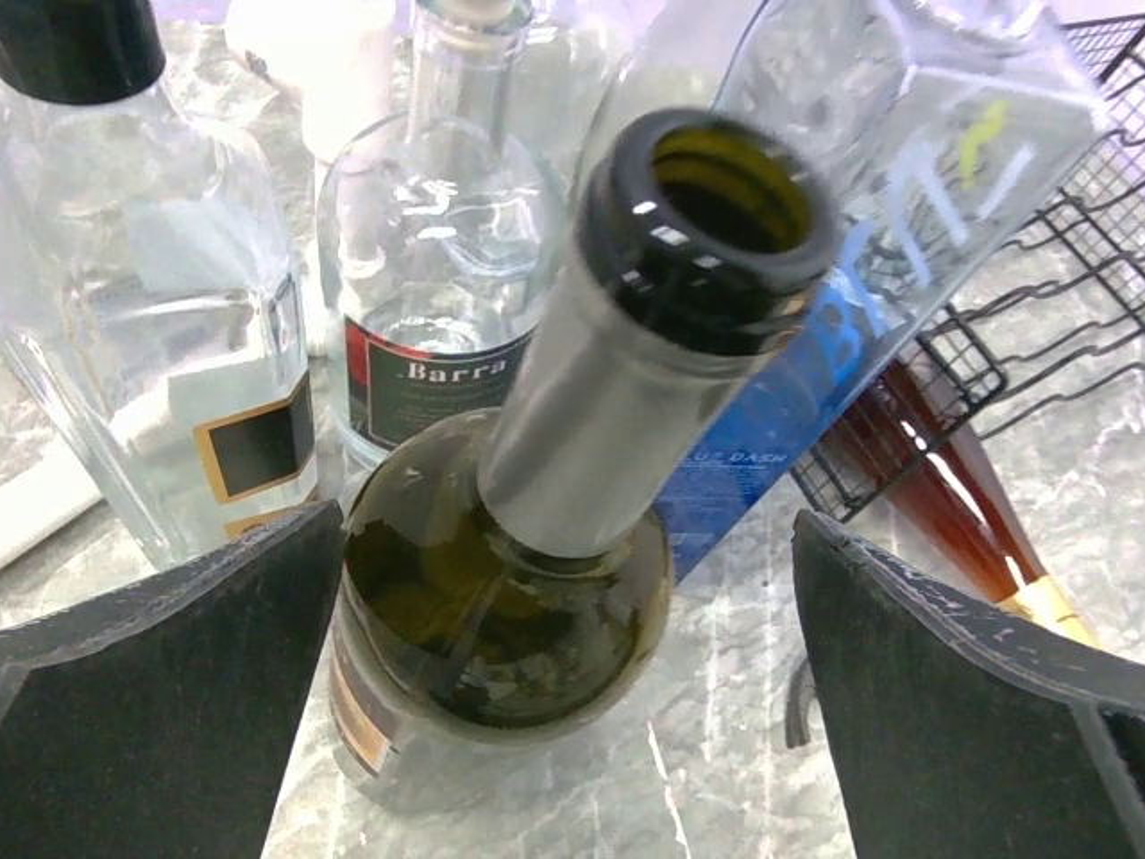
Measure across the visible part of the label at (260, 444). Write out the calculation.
True size: about 3.4 cm
Edge pixels: (205, 472), (311, 420)
Size in the image = sqrt((311 - 205)^2 + (472 - 420)^2) = 118 px
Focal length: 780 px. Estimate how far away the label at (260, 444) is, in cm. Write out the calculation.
Depth = focal length * true size / size in the image = 780 * 3.4 / 118 = 22.5 cm
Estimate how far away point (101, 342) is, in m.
0.18
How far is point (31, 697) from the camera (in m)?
0.07
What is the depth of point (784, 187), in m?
0.09
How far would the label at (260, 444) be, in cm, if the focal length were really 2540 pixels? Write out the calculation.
Depth = focal length * true size / size in the image = 2540 * 3.4 / 118 = 73.2 cm
